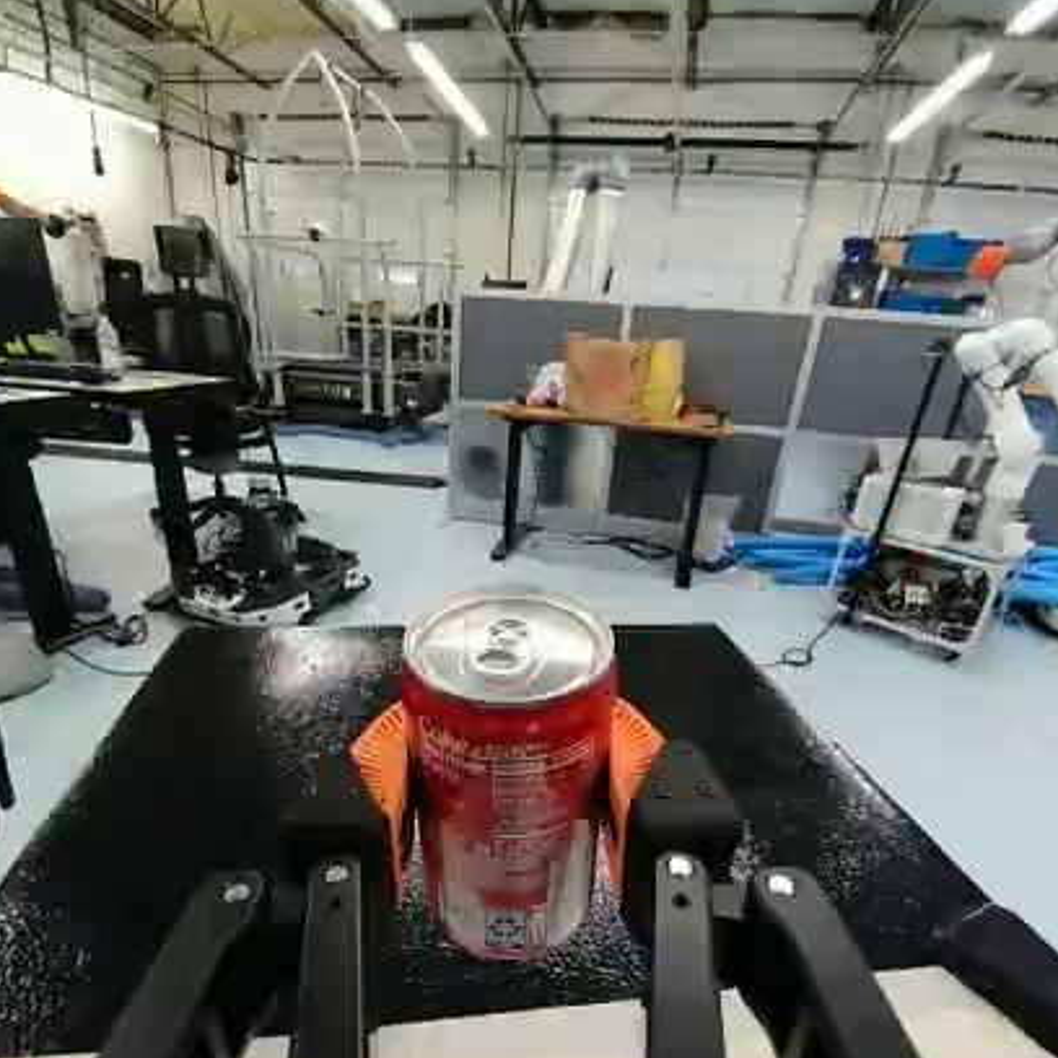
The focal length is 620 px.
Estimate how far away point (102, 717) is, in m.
1.686
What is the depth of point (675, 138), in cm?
610.6
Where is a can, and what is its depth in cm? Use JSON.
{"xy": [512, 670], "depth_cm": 16.0}
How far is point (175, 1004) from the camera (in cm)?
10.1
